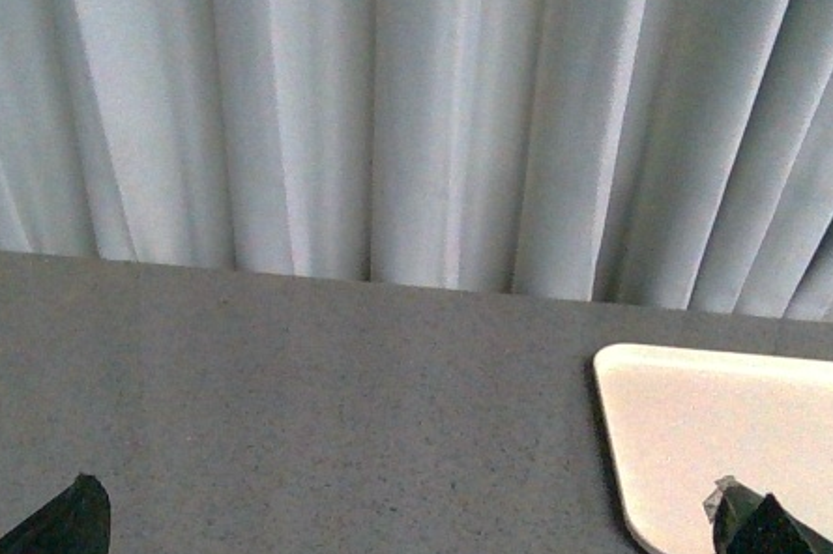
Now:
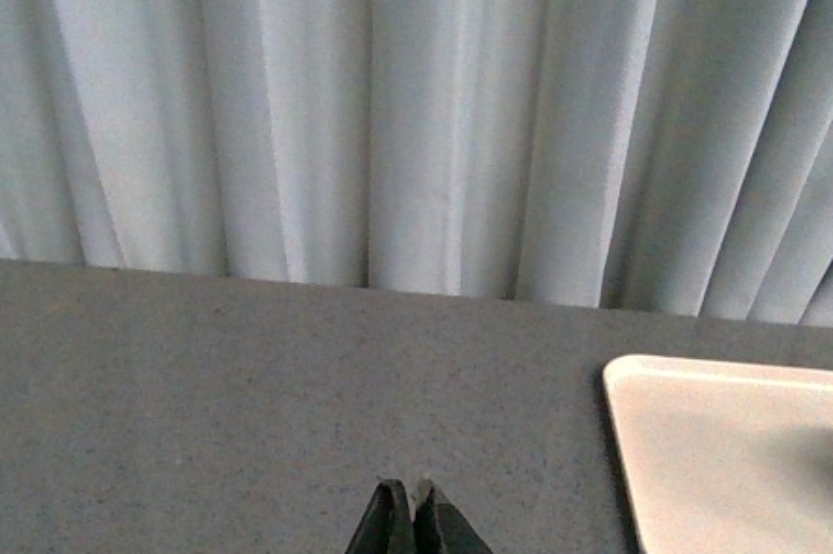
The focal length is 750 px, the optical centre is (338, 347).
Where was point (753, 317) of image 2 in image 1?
[739, 310]
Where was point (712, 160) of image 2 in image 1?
[698, 158]
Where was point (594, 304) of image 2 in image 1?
[586, 297]
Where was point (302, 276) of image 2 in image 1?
[307, 269]
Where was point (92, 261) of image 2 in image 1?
[106, 254]
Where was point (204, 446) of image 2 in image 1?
[214, 424]
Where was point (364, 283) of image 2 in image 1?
[366, 276]
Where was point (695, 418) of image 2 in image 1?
[681, 402]
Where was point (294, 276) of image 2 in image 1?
[300, 269]
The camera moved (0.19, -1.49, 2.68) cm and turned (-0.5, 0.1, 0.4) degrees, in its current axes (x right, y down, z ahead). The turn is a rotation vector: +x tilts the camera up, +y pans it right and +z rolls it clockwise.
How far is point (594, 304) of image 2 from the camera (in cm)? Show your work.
Same point in image 1: (586, 297)
Lens distortion: small
Corrected for the turn = (586, 297) rotated by (0.5, -0.1, -0.4) degrees = (584, 289)
Shift in y = 289 - 304 = -15 px
Pixels from centre = 289 - 347 = -58 px
Depth = (focal length * move down - pixels from centre * move ahead) / shift = (750 * (-1.49) - (-58) * 2.68) / (-15) = (-1117.5 - (-155.44)) / (-15) = -962.06 / (-15) = 64.1 cm
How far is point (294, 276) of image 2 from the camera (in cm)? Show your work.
Same point in image 1: (300, 269)
Lens distortion: small
Corrected for the turn = (300, 269) rotated by (0.5, -0.1, -0.4) degrees = (298, 263)
Shift in y = 263 - 276 = -13 px
Pixels from centre = 263 - 347 = -84 px
Depth = (focal length * move down - pixels from centre * move ahead) / shift = (750 * (-1.49) - (-84) * 2.68) / (-13) = (-1117.5 - (-225.12)) / (-13) = -892.38 / (-13) = 68.6 cm
